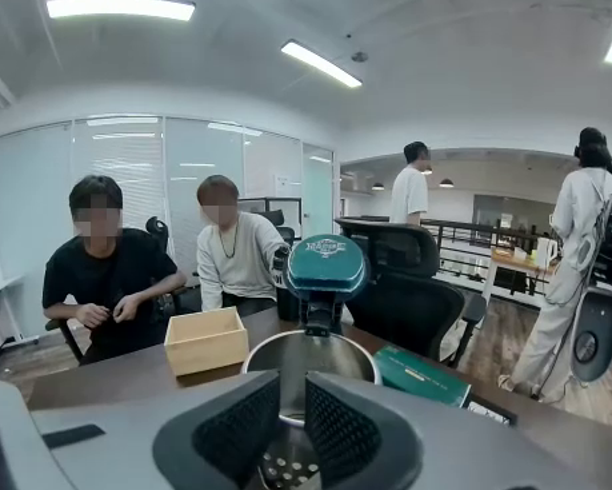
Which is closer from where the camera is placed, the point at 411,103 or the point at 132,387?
the point at 132,387

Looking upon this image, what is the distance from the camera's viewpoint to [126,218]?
6.294ft

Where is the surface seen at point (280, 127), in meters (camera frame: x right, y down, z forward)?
(-0.407, -2.004, 3.246)

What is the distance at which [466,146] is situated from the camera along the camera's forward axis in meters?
2.581

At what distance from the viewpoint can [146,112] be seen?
1921 mm

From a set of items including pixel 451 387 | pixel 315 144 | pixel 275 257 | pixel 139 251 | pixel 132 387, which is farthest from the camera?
pixel 315 144

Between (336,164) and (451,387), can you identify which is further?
(336,164)

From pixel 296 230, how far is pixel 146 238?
157.5cm

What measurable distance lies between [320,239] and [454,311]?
0.471m

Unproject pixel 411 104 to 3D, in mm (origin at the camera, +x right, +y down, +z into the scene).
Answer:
(1835, -2499, 3064)

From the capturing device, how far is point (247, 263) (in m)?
1.100

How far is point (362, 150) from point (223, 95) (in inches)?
105.33

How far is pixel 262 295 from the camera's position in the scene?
3.739ft

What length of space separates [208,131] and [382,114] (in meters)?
3.053

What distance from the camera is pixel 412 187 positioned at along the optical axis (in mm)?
1487

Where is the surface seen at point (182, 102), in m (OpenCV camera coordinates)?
(-1.604, -1.976, 2.202)

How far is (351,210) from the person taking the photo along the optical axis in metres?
5.431

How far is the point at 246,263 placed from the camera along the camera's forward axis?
1.100m

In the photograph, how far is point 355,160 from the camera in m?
4.065

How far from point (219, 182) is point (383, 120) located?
3.761 metres

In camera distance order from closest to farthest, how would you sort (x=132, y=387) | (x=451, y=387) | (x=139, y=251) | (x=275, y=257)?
(x=451, y=387), (x=132, y=387), (x=275, y=257), (x=139, y=251)

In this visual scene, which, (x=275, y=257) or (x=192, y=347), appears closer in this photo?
(x=192, y=347)

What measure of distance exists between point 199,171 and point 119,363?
8.803 feet
